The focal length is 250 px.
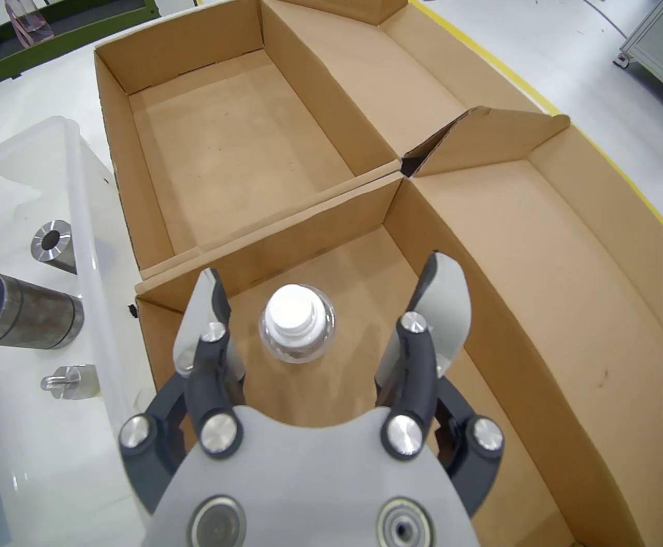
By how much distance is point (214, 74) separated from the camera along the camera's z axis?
32.7 centimetres

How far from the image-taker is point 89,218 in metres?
0.145

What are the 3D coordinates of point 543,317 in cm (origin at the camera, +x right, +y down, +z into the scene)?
(14.9, 3.7, 15.7)

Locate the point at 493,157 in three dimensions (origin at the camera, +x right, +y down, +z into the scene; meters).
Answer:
(0.160, -0.099, 0.223)

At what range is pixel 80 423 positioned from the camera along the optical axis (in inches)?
7.44

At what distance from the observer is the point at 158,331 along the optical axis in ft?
0.534

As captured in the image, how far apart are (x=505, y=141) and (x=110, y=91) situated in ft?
1.344

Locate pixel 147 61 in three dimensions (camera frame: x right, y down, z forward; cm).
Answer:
(-22.2, -25.6, 29.5)

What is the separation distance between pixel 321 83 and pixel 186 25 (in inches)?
7.88

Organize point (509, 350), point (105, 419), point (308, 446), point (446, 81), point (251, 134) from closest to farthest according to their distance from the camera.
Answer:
1. point (308, 446)
2. point (509, 350)
3. point (105, 419)
4. point (251, 134)
5. point (446, 81)

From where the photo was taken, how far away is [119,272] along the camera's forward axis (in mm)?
150

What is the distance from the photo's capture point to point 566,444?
0.143 m

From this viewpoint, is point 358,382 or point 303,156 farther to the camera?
point 303,156

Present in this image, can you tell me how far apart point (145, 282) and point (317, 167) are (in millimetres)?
195

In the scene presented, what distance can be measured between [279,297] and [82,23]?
132.8cm

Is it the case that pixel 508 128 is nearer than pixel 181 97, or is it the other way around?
pixel 508 128

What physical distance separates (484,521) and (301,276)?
9.38 inches

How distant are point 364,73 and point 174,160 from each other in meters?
0.229

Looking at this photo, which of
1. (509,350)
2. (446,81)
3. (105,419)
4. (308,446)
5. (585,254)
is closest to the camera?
(308,446)

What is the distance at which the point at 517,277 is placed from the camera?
168mm

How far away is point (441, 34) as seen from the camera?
13.23 inches

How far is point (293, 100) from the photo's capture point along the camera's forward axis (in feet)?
1.008
